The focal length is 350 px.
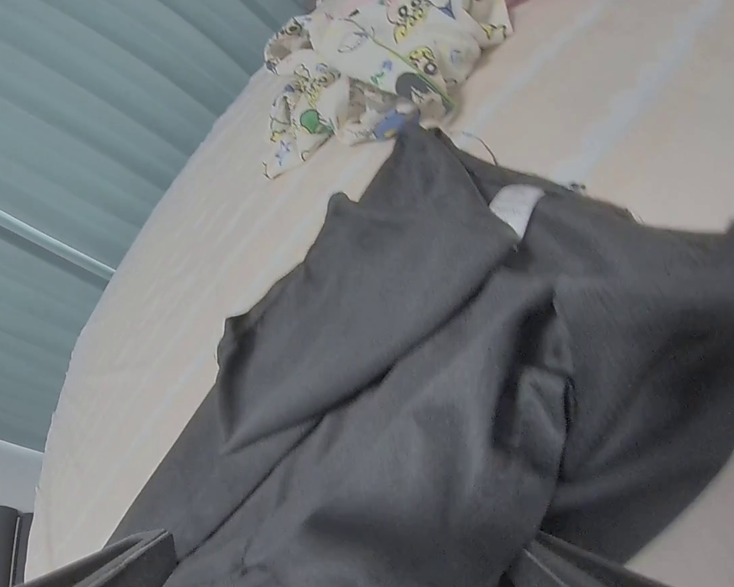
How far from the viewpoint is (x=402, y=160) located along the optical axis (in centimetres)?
20.3

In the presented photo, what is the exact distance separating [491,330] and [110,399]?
21.76 inches

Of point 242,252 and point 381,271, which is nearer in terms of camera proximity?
point 381,271

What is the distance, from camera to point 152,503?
0.21 m

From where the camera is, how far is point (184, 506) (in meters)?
0.18

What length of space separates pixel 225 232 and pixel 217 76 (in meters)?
1.24

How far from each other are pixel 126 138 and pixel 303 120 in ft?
4.41

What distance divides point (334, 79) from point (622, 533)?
0.34m

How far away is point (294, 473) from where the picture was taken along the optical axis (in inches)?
5.50

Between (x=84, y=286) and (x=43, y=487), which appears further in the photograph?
(x=84, y=286)

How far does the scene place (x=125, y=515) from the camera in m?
0.23

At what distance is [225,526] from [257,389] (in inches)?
3.11

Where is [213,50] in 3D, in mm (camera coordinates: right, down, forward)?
(-564, -985, 1179)

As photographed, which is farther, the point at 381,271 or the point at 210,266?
the point at 210,266

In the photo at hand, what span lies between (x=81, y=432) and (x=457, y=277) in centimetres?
71.7

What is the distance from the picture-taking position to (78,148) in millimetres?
1096

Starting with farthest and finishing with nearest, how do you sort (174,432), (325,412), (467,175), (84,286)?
(84,286)
(174,432)
(467,175)
(325,412)

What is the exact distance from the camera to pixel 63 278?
127.5 centimetres

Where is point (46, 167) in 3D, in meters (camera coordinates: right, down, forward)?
(-1.269, -0.587, 1.055)

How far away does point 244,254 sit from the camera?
12.57 inches

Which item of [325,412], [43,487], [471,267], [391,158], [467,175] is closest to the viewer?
[471,267]

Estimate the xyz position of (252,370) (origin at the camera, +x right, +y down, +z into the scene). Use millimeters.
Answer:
(-69, 45, 197)

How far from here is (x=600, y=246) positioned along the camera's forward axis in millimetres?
120
